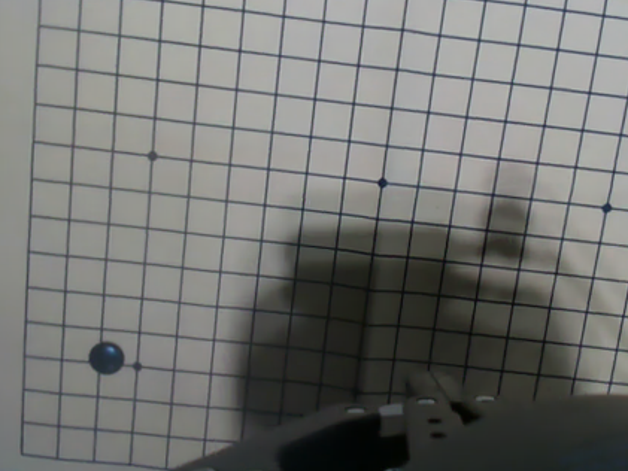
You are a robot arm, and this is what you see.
(1) how far away is pixel (588, 175) from pixel (249, 424)
Use centimeters.
Solution: 26.7 centimetres
(2) Could you estimate how far pixel (588, 175) is from the camera? Use centimeters.
Solution: 41.5 centimetres
(3) please estimate depth for pixel (249, 424)
Use centimeters.
Solution: 44.3 centimetres
(4) quick q: pixel (15, 118) under 97 centimetres from the cam? Reply YES or NO.
Solution: YES
(5) Report the depth value at pixel (412, 176). Use centimeters.
Solution: 41.4 centimetres
